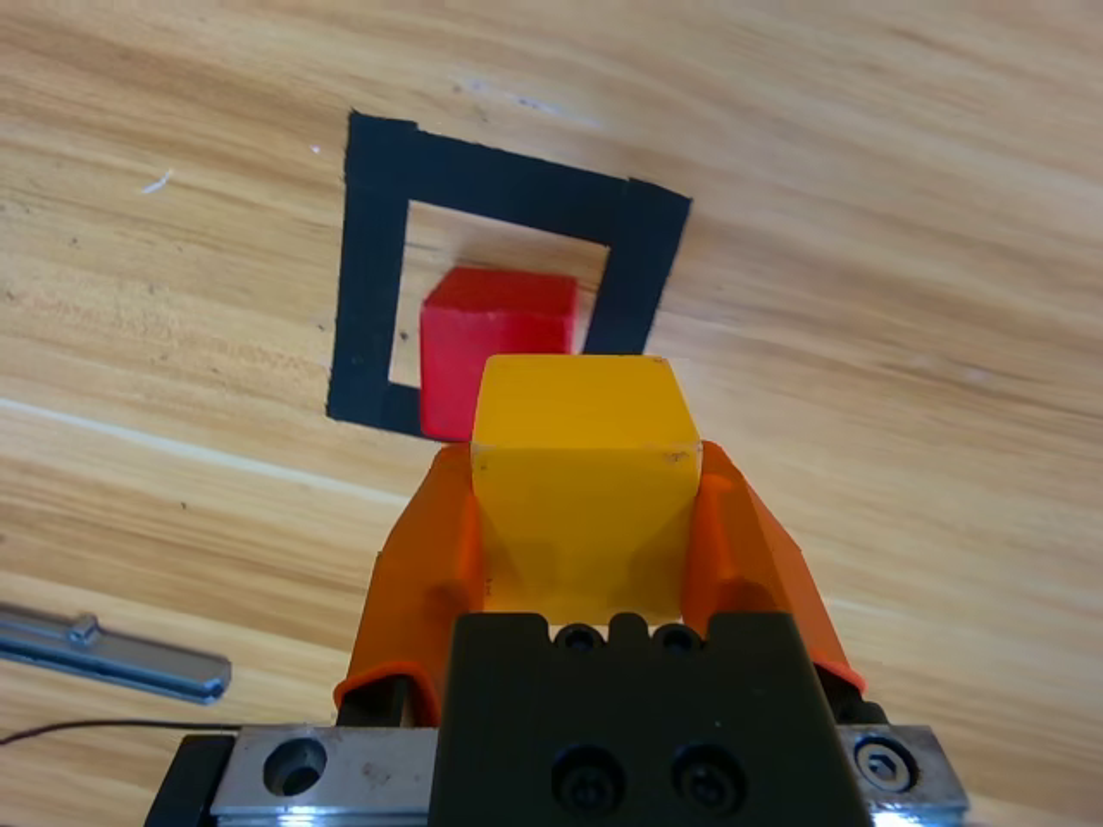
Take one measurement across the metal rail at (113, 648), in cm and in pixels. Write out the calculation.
Real size ≈ 2.2 cm
Edges: (106, 681), (118, 631)
Size in pixels = √((118 − 106)² + (681 − 631)²) = 51 px
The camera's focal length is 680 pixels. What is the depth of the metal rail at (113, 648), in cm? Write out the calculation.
Distance from the camera = focal length × real size / size in pixels = 680 × 2.2 / 51 = 29.3 cm
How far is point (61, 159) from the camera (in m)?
0.21
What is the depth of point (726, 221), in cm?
19.9
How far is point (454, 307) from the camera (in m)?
0.18
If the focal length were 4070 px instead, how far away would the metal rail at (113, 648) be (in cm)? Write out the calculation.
Distance from the camera = focal length × real size / size in pixels = 4070 × 2.2 / 51 = 175.6 cm
